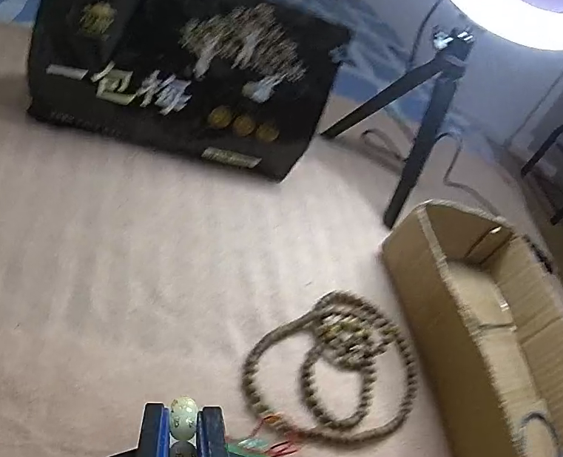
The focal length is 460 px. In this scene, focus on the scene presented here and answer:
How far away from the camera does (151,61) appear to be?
0.322m

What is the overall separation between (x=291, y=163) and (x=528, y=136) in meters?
2.242

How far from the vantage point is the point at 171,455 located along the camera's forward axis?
0.349ft

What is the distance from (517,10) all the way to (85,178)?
0.398m

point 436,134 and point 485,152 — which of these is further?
point 485,152

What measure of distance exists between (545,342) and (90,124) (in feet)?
1.514

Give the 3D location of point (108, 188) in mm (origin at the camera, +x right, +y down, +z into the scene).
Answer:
(-123, -31, 311)

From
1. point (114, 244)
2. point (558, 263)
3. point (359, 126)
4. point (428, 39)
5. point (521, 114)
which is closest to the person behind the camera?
point (114, 244)

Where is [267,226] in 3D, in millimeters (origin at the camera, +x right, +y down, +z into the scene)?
(-11, -2, 358)

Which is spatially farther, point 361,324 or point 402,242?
point 402,242

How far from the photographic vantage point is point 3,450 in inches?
6.56

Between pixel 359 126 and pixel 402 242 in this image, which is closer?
pixel 402 242

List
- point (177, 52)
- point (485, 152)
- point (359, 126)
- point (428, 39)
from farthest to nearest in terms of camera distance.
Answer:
1. point (428, 39)
2. point (485, 152)
3. point (359, 126)
4. point (177, 52)

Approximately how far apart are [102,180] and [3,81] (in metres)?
0.160

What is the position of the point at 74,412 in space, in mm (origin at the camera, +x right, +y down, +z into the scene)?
(-102, 91, 197)

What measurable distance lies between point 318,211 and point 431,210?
10.0cm

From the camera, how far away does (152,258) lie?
11.25 inches

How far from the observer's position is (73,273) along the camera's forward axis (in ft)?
0.826

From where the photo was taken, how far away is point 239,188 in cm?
37.5

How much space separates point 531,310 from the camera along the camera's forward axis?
0.412 metres

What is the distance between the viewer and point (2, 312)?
21.3 centimetres

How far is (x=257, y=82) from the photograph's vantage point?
348 millimetres
